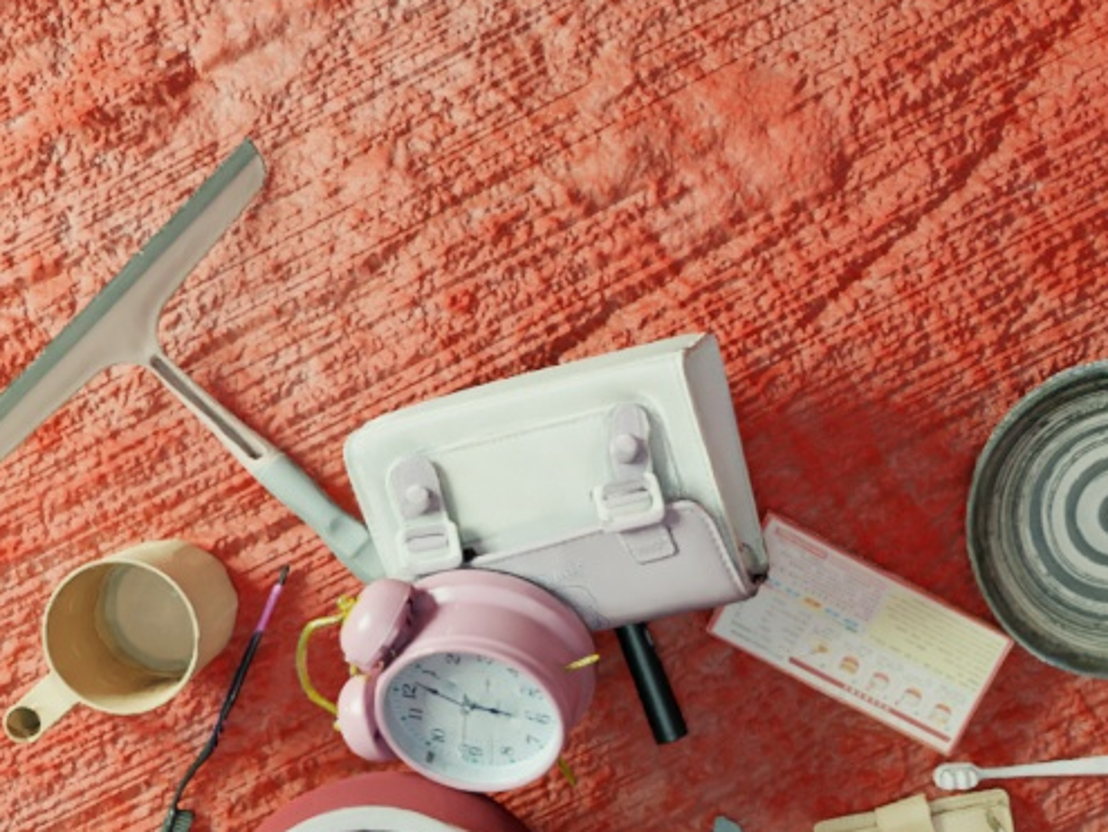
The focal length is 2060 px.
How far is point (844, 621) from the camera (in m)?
1.143
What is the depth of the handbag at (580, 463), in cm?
110.4
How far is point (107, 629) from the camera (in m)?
1.093
